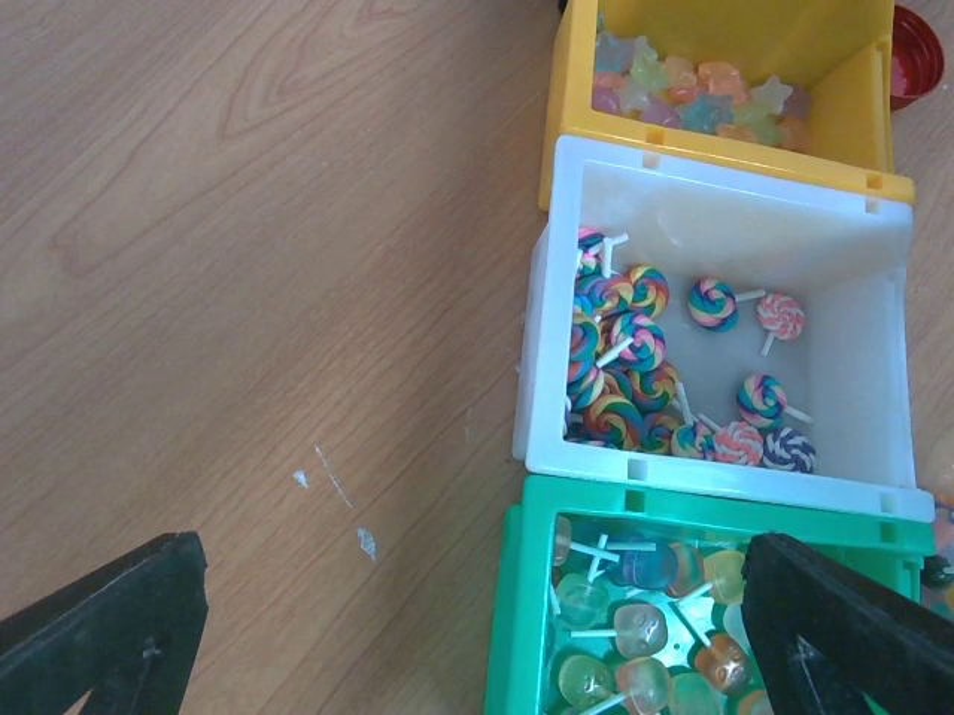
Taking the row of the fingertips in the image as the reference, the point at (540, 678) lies below it.
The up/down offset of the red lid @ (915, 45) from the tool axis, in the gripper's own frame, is 3.8 in up.
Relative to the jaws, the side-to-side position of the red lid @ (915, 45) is 9.7 in to the right.
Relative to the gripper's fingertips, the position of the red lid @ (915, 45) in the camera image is higher.
